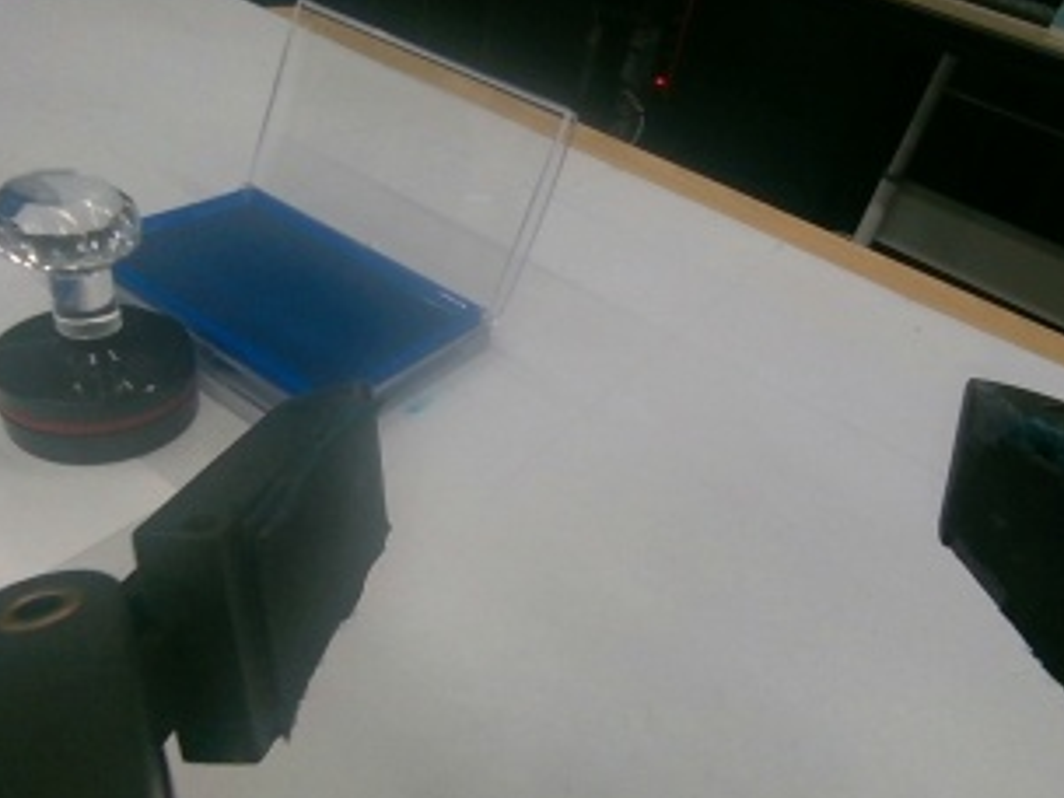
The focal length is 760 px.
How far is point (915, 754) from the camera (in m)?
0.20
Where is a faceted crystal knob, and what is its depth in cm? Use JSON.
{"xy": [61, 222], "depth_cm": 19.1}
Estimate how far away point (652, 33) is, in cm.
182.0
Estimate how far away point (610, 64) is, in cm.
182.3
